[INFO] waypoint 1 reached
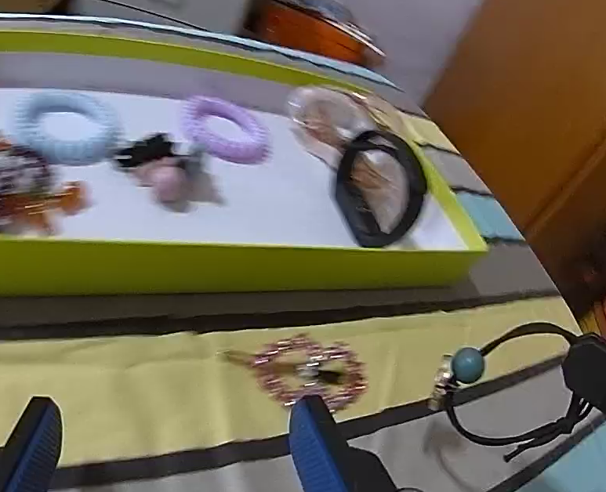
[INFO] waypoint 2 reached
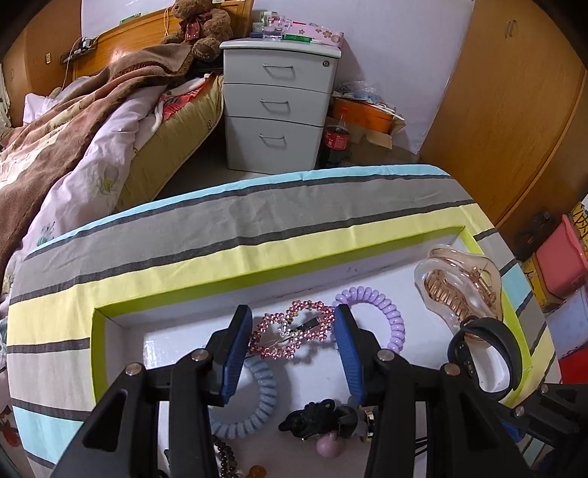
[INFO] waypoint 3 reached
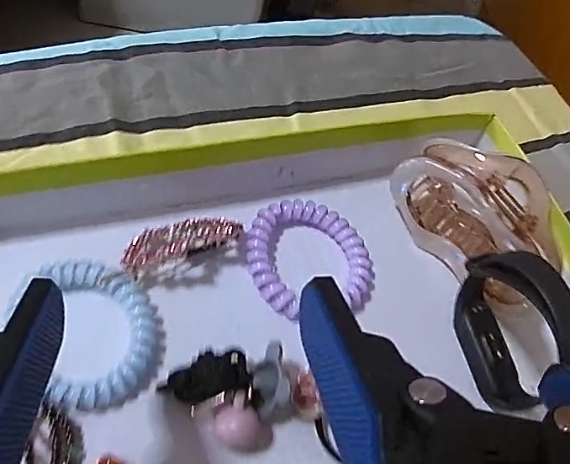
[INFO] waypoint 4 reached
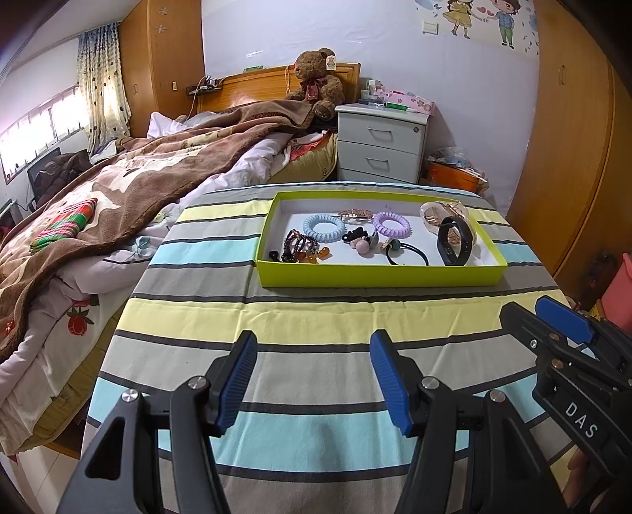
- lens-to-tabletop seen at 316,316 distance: 0.21 m
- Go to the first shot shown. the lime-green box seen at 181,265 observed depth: 0.16 m
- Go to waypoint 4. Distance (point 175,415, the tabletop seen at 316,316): 0.16 m
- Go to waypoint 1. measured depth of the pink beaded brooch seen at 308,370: 0.19 m
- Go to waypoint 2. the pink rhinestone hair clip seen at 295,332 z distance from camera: 0.12 m
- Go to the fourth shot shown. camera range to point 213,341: 0.19 m
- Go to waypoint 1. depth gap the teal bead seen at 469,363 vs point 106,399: 0.04 m
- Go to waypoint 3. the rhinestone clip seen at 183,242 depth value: 0.19 m
